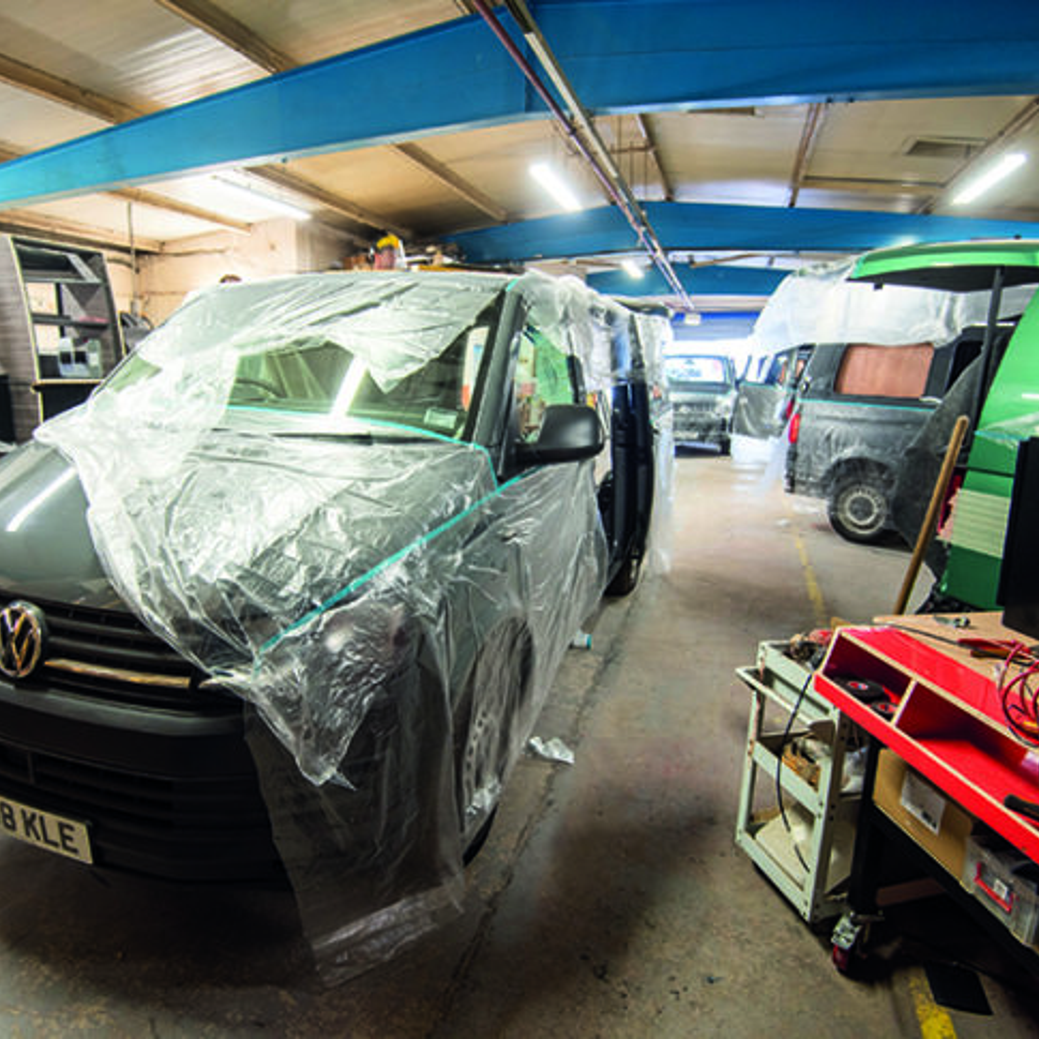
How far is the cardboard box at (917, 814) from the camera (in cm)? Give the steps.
Opposite edges: (880, 750), (960, 879)
True span: about 34.5 cm
Span in pixels = sqrt((960 - 880)^2 + (879 - 750)^2) = 152 px
Focal length: about 660 px
Distance from the camera = focal length * true span / span in pixels = 660 * 34.5 / 152 = 149.8 cm
